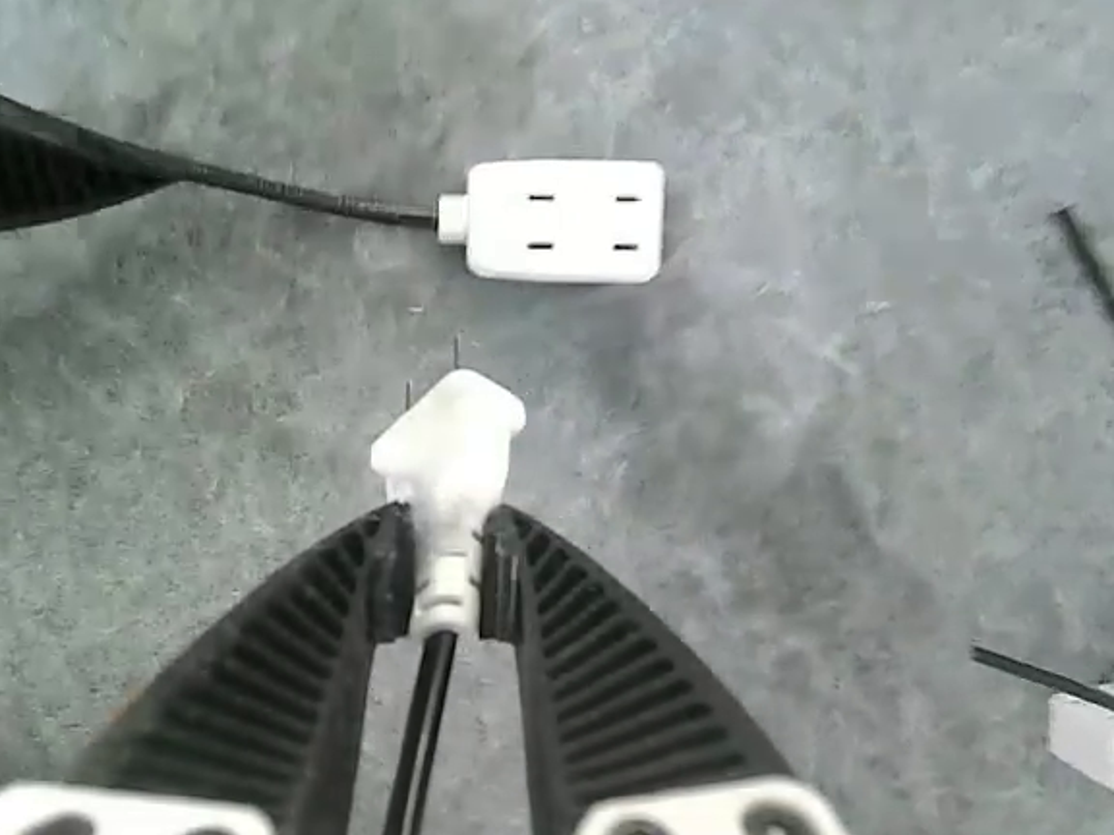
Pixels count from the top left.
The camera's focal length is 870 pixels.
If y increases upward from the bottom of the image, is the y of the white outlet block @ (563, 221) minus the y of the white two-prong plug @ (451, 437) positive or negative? positive
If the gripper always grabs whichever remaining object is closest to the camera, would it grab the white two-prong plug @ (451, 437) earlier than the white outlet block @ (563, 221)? yes
